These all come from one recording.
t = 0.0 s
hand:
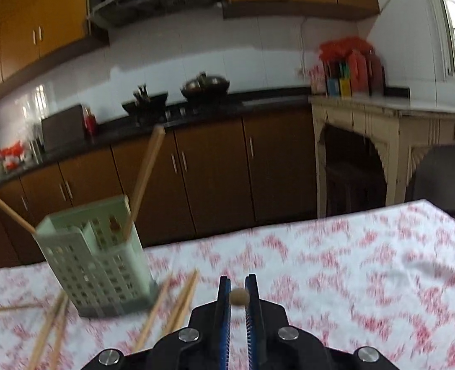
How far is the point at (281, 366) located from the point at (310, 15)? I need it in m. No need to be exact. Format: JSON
{"result_m": 2.2}

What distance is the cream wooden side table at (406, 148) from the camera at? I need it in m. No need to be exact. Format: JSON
{"result_m": 0.7}

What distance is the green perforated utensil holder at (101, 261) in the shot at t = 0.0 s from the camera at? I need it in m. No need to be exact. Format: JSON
{"result_m": 0.3}

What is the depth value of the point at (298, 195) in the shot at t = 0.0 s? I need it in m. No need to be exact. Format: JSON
{"result_m": 1.6}

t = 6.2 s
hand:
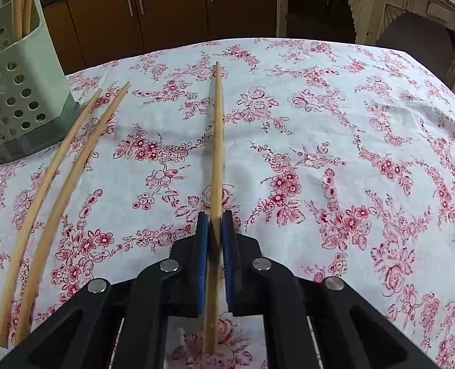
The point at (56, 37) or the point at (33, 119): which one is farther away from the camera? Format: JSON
{"result": "point at (56, 37)"}

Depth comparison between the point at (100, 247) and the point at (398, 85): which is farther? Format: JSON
{"result": "point at (398, 85)"}

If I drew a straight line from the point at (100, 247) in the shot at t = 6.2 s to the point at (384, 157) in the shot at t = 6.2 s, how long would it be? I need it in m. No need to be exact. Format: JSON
{"result_m": 0.2}

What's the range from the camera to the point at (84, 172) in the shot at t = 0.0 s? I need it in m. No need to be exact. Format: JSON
{"result_m": 1.4}

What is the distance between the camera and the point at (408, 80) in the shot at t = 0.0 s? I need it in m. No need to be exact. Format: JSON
{"result_m": 1.4}

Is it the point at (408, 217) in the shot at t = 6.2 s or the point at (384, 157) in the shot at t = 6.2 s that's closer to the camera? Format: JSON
{"result": "point at (408, 217) in the shot at t = 6.2 s"}

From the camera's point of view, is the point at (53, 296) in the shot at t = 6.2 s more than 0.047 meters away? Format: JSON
{"result": true}

